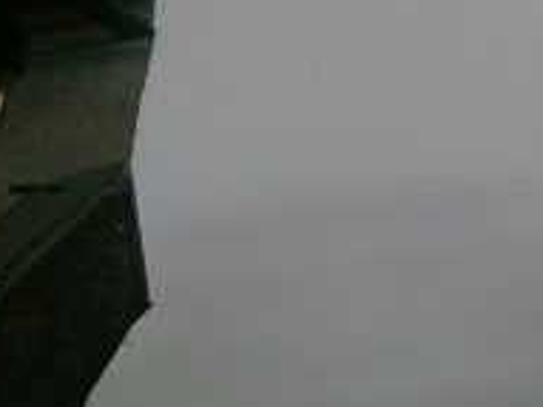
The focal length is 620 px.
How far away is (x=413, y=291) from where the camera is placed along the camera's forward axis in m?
0.145

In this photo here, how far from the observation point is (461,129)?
17.1 cm

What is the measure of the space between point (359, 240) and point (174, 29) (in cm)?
10.8

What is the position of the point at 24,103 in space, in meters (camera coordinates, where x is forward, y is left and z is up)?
(0.810, 0.295, 0.123)

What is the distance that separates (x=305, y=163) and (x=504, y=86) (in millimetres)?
65

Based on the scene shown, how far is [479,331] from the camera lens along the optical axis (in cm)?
13.6

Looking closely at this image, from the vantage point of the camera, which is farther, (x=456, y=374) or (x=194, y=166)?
(x=194, y=166)

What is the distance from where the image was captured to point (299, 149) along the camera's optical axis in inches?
7.01

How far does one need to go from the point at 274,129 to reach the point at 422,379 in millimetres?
86

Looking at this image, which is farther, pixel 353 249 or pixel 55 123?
pixel 55 123

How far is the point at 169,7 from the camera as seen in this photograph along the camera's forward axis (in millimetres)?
226

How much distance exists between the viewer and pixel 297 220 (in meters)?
0.164

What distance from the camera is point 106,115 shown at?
0.770 metres

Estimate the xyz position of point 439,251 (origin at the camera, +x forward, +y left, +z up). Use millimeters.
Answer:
(150, -42, -12)

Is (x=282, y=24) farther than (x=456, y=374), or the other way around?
(x=282, y=24)

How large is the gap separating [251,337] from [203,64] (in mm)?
99

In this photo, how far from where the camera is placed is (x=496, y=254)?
0.146 m

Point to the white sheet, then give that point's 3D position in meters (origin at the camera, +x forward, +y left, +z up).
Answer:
(521,46), at (0.186, -0.080, 0.050)
